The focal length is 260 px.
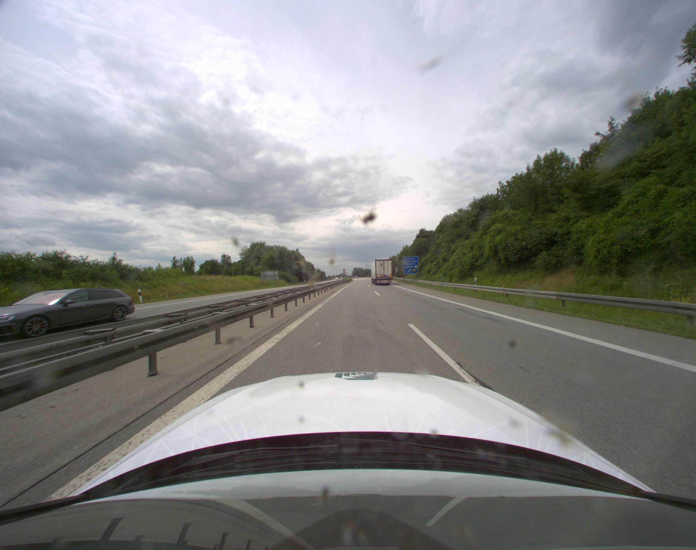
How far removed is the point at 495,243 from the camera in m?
24.5

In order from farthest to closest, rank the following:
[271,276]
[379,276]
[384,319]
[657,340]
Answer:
[271,276] → [379,276] → [384,319] → [657,340]

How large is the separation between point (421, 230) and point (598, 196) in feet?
157

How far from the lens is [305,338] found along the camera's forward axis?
643cm

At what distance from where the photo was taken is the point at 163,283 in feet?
94.7

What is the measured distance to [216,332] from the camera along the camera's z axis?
6.27 metres

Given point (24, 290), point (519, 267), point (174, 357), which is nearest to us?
point (174, 357)

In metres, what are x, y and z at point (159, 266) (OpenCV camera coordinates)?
(-24.83, -0.95, 33.36)

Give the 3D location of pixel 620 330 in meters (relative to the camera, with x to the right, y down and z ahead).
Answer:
(7.09, 1.48, 6.89)

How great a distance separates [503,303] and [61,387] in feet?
50.9

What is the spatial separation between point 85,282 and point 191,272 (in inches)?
789

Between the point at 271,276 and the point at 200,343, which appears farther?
the point at 271,276

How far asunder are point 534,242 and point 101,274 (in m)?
35.7

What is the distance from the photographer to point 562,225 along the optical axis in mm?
17600

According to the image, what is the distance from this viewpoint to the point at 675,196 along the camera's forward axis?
11290 mm

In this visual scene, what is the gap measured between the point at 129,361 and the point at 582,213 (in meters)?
23.0

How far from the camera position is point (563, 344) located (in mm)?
5588

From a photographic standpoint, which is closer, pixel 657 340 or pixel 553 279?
pixel 657 340

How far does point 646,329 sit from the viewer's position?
6909mm

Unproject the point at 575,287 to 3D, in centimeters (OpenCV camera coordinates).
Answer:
(1239, 79, 1449)

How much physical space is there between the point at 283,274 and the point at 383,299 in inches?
2647

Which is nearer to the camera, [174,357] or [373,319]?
[174,357]

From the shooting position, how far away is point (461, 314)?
9871mm
